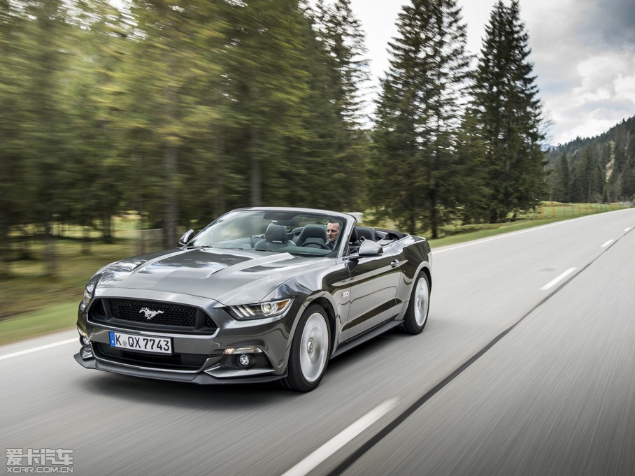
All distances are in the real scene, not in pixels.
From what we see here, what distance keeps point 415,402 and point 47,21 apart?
12260 millimetres

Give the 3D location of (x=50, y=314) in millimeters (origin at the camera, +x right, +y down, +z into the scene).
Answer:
(-3421, 977, 8273)

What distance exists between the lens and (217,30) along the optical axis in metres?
15.3

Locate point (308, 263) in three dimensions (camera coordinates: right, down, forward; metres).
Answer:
(-0.07, 0.20, 5.18)

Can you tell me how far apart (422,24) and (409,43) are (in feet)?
4.92

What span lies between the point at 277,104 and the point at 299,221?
13025 mm

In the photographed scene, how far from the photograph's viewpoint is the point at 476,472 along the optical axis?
336 centimetres

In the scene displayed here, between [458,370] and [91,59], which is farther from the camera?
[91,59]

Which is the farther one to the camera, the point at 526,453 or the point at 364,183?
the point at 364,183

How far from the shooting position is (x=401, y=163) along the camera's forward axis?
3728 cm

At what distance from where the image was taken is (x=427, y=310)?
748 cm

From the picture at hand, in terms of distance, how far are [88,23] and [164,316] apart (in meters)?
11.7

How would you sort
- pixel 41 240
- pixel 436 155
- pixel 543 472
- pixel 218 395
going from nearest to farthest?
pixel 543 472 < pixel 218 395 < pixel 41 240 < pixel 436 155

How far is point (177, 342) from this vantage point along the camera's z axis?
4.25 m

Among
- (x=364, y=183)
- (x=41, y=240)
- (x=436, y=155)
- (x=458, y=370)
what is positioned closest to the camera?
(x=458, y=370)

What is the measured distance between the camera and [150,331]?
14.1 feet

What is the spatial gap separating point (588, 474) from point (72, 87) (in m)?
13.4

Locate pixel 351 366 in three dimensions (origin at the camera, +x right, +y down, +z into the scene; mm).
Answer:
(294, 1115, 5590)

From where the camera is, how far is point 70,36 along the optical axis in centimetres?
1377

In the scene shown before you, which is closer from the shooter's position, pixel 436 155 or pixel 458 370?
pixel 458 370

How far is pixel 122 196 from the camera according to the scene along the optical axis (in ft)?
58.0

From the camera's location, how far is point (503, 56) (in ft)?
164

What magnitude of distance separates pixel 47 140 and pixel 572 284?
35.4 feet
